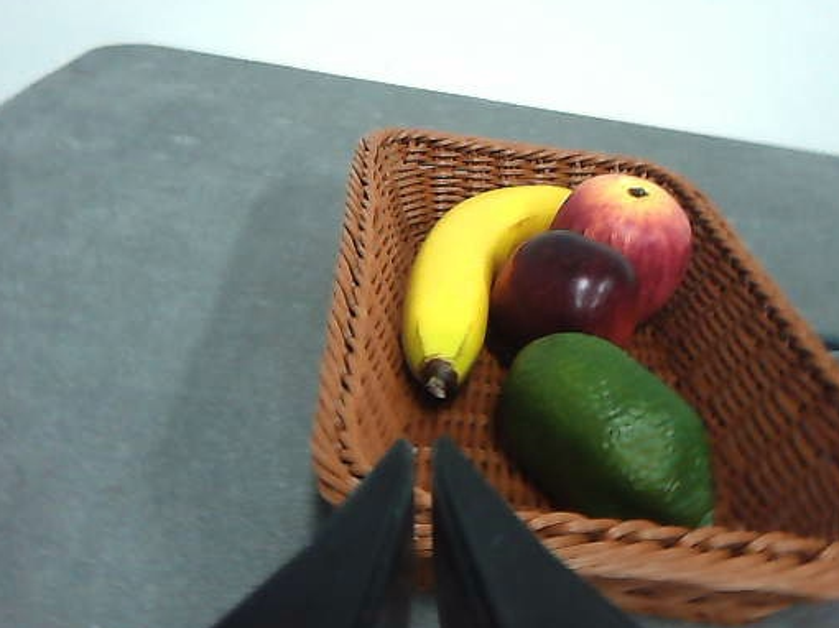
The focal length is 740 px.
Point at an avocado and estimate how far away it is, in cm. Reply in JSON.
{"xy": [596, 429], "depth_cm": 24.5}
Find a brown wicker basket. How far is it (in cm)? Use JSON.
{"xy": [826, 512], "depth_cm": 25.3}
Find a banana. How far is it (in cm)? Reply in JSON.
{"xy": [474, 235], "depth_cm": 35.8}
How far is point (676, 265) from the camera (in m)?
0.355
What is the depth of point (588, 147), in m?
0.653
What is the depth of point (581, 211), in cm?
35.7
